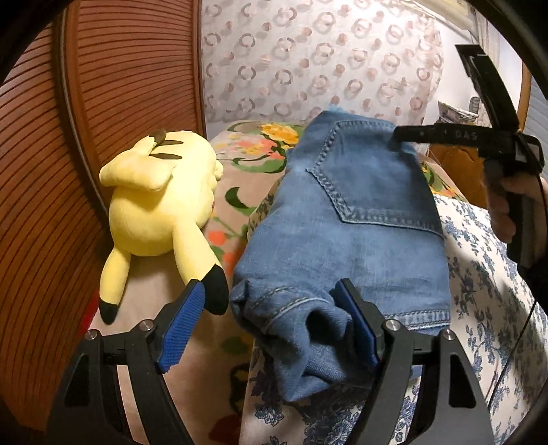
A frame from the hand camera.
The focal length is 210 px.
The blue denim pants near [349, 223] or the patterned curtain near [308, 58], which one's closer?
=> blue denim pants
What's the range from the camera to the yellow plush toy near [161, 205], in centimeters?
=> 31.8
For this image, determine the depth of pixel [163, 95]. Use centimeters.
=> 56.8
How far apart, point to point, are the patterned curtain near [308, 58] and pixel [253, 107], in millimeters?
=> 672
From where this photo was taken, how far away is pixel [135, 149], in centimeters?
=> 36.3
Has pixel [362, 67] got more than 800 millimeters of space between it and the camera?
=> yes
